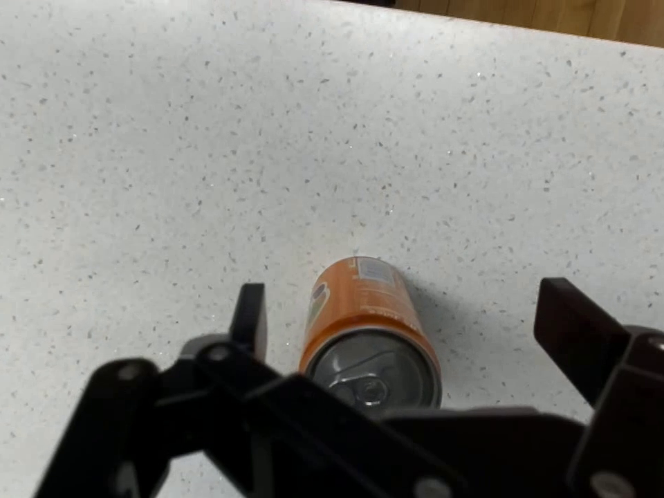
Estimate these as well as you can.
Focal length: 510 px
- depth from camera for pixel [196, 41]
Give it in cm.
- ~27.1 centimetres
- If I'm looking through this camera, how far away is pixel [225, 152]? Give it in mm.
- ~284 millimetres
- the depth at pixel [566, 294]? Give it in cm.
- ~14.9 centimetres
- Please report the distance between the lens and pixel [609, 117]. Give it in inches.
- ~11.0 inches
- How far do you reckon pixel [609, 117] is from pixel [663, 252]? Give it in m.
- ~0.083 metres
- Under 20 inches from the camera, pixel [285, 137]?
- Yes
